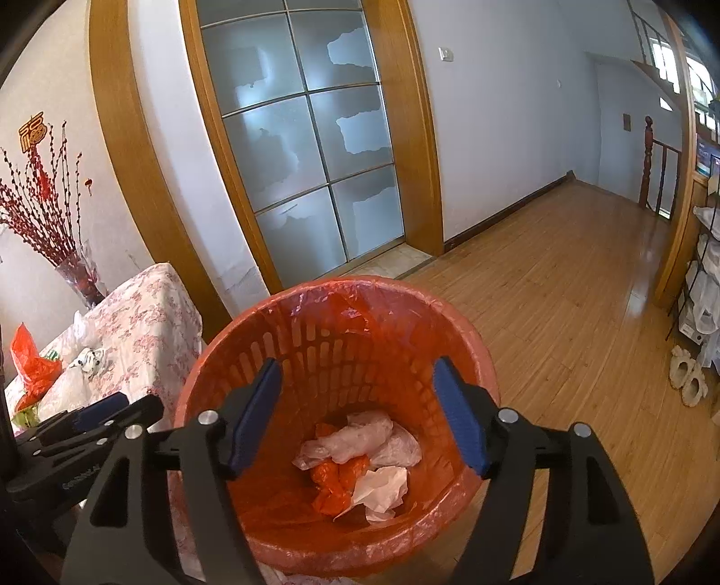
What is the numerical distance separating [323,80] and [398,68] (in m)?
0.39

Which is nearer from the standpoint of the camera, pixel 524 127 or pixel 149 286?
pixel 149 286

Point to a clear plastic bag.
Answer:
[356,439]

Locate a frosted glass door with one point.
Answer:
[306,149]

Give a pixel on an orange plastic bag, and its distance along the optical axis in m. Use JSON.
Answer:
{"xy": [335, 484], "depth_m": 0.338}

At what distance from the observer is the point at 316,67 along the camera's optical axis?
102.9 centimetres

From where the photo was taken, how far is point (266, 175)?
47.03 inches

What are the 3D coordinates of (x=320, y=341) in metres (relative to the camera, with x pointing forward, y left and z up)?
(0.346, 0.048, -0.060)

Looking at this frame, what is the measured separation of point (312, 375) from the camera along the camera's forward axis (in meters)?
0.37

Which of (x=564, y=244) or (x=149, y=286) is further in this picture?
(x=564, y=244)

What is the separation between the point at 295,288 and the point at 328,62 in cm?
138.5

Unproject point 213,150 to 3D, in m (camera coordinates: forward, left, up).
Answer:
(0.763, 0.496, 0.495)

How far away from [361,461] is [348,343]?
186 millimetres

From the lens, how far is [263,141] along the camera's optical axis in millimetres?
1102

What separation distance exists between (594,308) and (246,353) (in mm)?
1572

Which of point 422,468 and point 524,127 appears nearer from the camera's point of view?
point 422,468

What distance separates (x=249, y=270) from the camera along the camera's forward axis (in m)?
1.06

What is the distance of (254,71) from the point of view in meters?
0.89

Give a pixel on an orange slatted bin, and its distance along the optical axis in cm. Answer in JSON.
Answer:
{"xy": [342, 306], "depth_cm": 31.4}

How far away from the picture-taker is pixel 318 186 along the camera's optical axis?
1367mm

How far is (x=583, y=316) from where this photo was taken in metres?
1.04
